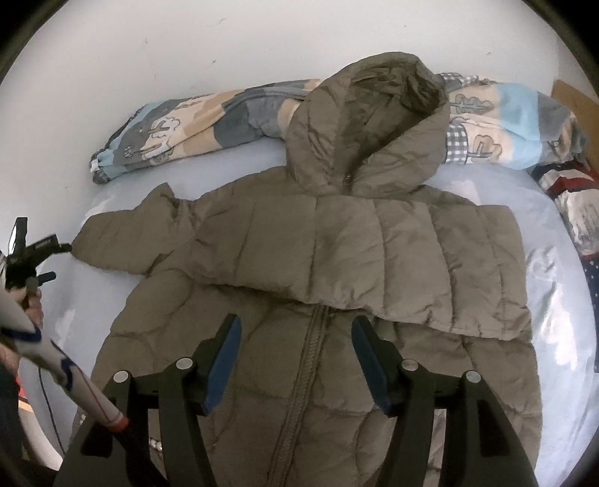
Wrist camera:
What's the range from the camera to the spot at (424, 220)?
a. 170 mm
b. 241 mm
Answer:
b
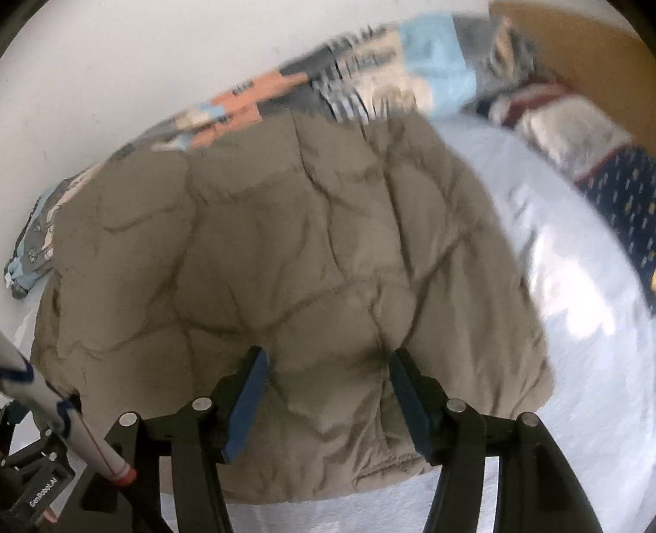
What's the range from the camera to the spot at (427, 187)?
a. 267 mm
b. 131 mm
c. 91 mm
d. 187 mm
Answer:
d
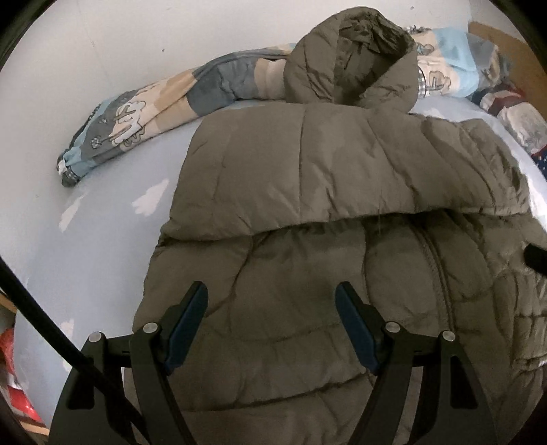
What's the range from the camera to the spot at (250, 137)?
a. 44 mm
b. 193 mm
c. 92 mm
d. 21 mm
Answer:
b
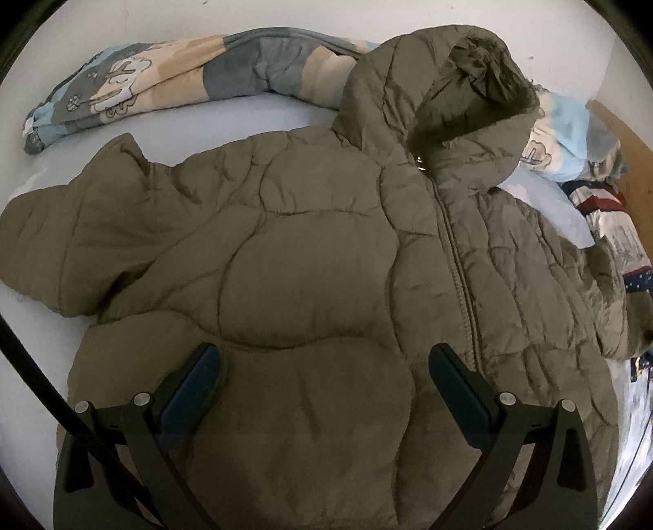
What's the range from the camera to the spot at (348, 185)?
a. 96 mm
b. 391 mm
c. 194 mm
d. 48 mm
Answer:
c
